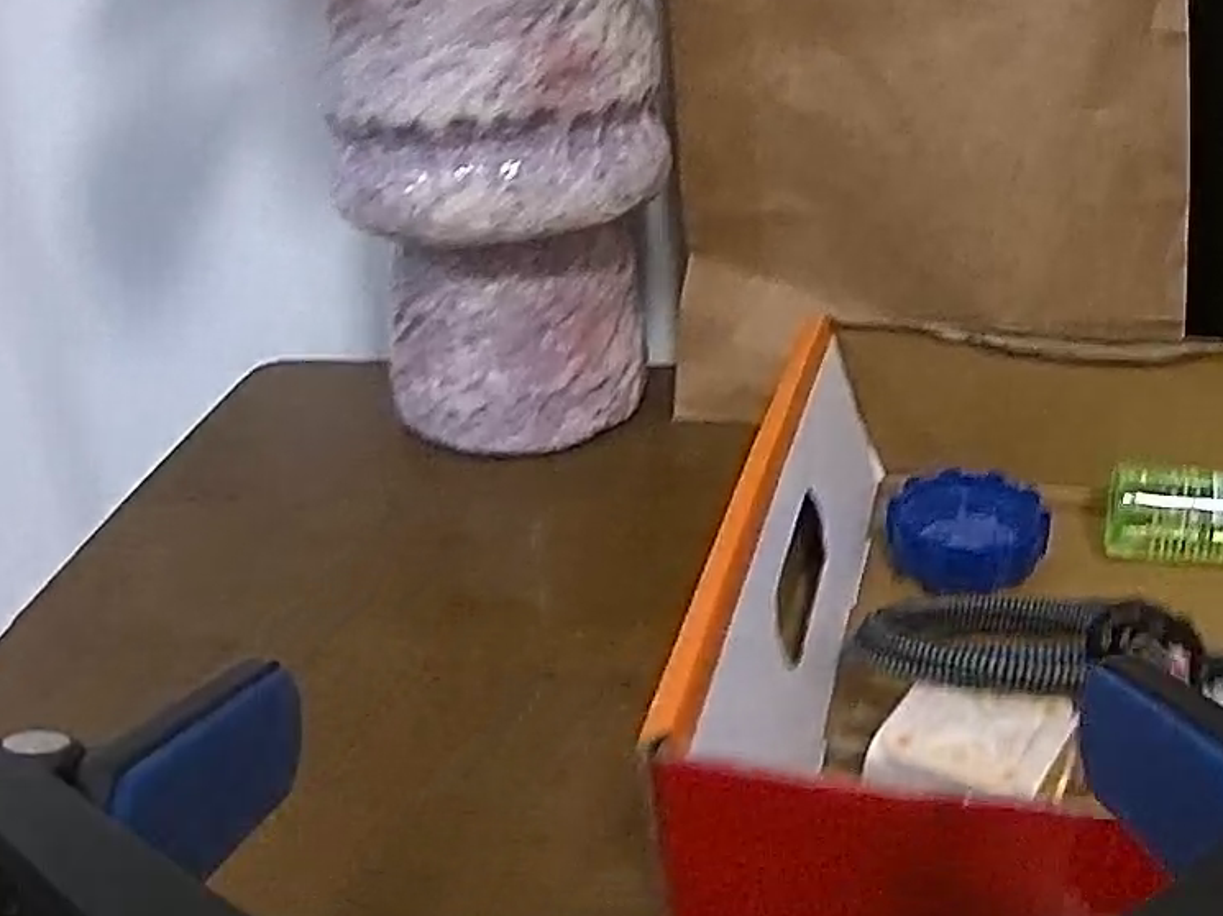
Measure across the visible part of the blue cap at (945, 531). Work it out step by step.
Physical size: about 5.4 cm
Opposite edges: (885, 531), (1049, 531)
Size in pixels = 1049 - 885 = 164 px
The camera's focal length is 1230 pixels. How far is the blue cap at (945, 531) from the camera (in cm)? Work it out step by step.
Depth = focal length * physical size / size in pixels = 1230 * 5.4 / 164 = 40.5 cm
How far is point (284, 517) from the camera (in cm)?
44.8
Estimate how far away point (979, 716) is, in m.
0.284
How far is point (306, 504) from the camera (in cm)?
45.8
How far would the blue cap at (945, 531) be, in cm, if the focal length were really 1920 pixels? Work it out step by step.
Depth = focal length * physical size / size in pixels = 1920 * 5.4 / 164 = 63.2 cm
